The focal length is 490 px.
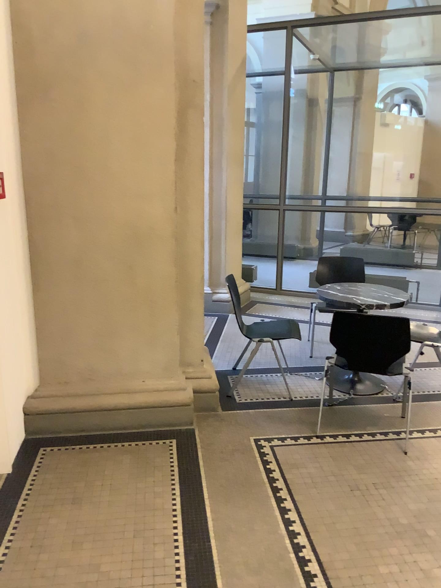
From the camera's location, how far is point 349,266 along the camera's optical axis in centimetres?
443

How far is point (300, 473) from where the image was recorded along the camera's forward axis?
2600 mm

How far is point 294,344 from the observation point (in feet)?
14.5

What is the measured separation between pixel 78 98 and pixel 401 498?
2664 millimetres

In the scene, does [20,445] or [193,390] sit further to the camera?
[193,390]

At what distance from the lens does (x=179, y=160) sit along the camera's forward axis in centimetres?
290

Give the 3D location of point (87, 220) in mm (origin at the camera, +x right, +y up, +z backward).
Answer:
(-762, 386, -2811)

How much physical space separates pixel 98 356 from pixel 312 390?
1.57 meters

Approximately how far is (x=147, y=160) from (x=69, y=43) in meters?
0.71

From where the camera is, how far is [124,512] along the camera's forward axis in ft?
7.50

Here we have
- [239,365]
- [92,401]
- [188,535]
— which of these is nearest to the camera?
[188,535]

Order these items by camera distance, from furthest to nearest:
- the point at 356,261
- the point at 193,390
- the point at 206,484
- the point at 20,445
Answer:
the point at 356,261 > the point at 193,390 > the point at 20,445 > the point at 206,484

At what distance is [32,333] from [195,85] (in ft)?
5.80

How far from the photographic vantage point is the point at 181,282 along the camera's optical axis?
3.11 meters

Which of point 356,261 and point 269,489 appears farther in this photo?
point 356,261

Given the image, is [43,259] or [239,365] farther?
[239,365]

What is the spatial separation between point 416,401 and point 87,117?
8.71ft

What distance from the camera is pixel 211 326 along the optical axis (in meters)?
4.85

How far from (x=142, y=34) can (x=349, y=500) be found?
2.63m

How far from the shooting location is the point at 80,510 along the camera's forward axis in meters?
2.30

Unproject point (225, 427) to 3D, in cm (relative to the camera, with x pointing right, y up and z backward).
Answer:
(3, -88, -306)

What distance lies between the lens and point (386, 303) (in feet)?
11.0

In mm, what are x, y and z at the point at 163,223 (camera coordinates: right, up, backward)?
(-332, 380, -2865)
